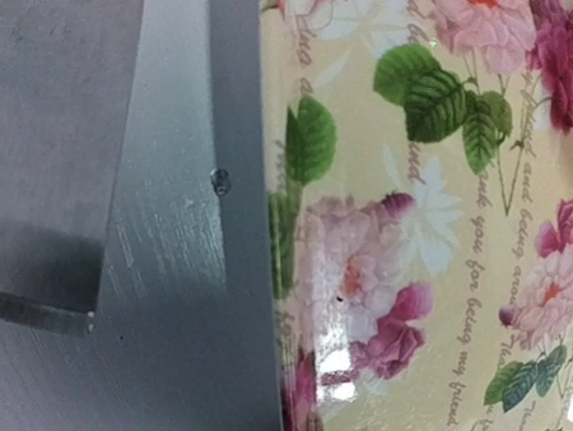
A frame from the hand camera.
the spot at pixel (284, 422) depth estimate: 3.4in
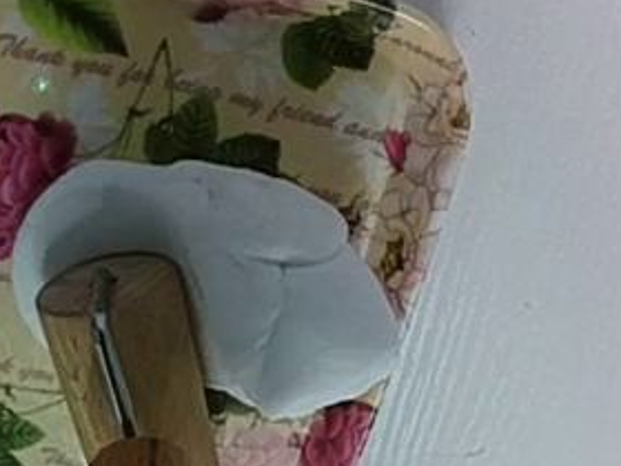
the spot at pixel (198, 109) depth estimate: 6.4in
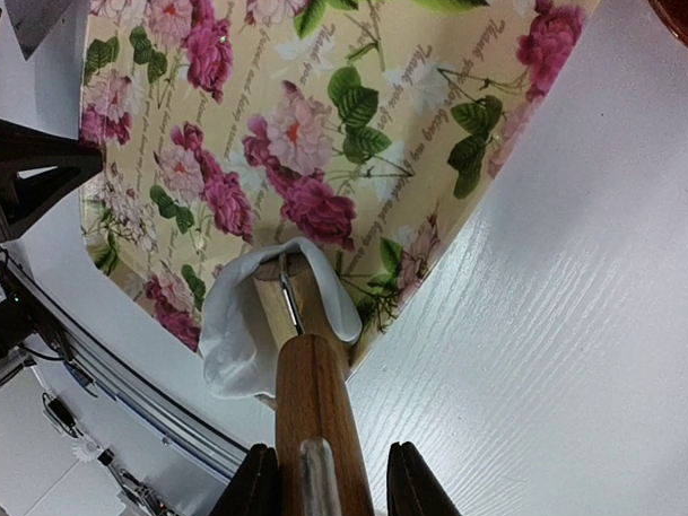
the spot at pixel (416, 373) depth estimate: 7.1in
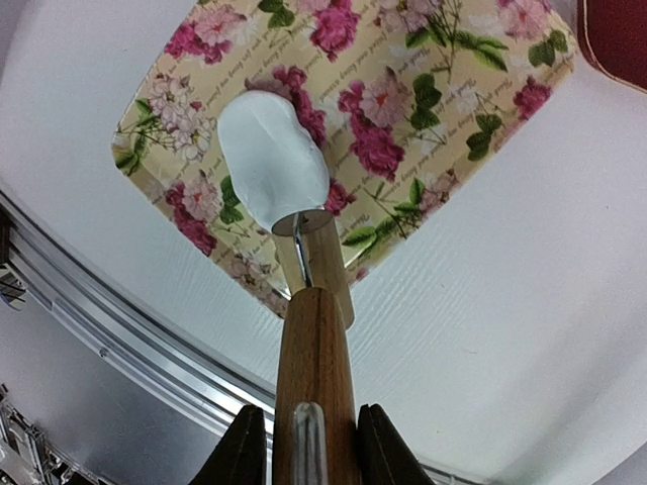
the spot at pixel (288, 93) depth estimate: 8.5in
